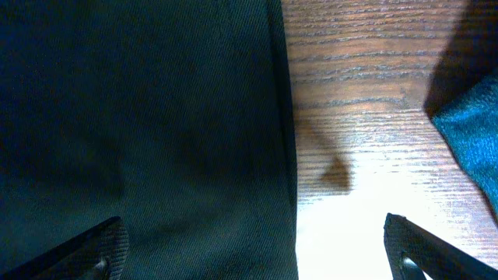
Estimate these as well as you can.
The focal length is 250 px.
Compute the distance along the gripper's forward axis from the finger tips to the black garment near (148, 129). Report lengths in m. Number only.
0.028
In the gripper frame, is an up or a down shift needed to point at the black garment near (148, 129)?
up
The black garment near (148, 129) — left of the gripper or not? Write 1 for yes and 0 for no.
1
